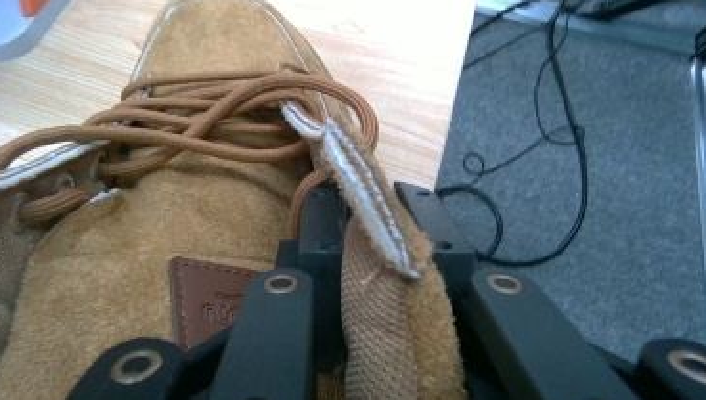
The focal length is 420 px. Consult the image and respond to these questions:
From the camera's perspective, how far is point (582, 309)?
2.813 feet

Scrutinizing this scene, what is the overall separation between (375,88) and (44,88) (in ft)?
0.68

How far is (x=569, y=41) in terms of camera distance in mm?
1110

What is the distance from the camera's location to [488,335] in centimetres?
6.5

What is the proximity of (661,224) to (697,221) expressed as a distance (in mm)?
80

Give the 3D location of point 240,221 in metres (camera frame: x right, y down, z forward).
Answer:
(-0.035, 0.006, 0.127)

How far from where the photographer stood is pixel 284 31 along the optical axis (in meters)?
0.19

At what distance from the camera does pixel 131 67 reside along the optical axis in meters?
0.26

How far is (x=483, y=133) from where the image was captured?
1002 millimetres

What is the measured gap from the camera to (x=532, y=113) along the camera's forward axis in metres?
1.02

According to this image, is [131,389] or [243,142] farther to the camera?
[243,142]

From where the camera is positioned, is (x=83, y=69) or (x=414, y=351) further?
(x=83, y=69)

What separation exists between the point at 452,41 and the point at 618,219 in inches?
33.26

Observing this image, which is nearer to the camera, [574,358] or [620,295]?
[574,358]

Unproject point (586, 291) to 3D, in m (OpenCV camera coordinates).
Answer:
(0.473, 0.187, 0.871)

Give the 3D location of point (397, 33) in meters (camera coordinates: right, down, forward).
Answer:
(0.029, -0.111, 0.276)

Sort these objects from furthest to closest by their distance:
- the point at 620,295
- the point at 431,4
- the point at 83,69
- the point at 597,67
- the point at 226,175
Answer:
the point at 597,67 → the point at 620,295 → the point at 431,4 → the point at 83,69 → the point at 226,175

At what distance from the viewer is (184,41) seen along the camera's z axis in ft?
0.59

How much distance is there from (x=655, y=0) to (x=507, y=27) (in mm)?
335

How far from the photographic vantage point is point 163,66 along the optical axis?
174mm

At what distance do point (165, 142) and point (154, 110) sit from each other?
0.03m

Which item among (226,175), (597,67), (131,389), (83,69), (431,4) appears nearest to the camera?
(131,389)

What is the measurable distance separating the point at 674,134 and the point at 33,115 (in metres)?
1.23
